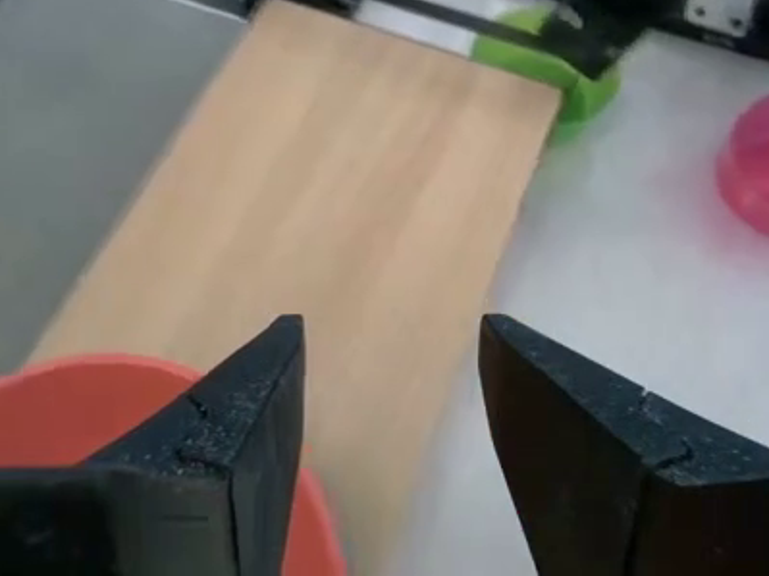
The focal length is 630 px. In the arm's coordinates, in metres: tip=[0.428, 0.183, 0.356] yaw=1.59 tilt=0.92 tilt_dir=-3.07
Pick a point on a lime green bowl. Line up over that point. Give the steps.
Lime green bowl: pixel (538, 66)
Going straight down, the gripper lands at: (389, 518)
Error right in the picture ≈ 0.104 m
Error up in the picture ≈ 0.259 m
Picture right, in the arm's axes = (cos(yaw), sin(yaw)) = (cos(1.59), sin(1.59)) = (-0.019, 1.000)
Picture up, in the arm's axes = (-sin(yaw), cos(yaw)) = (-1.000, -0.019)
Move = error right × picture right + error up × picture up = 0.104 × (-0.019, 1.000) + 0.259 × (-1.000, -0.019) = (-0.261, 0.099) m
New position = tip + move = (0.428, 0.183) + (-0.261, 0.099) = (0.167, 0.282) m
Distance to move = √((-0.261)² + 0.099²) = 0.279 m
Lined up already (within 0.02 m)? 0.279 ≥ 0.02, so no
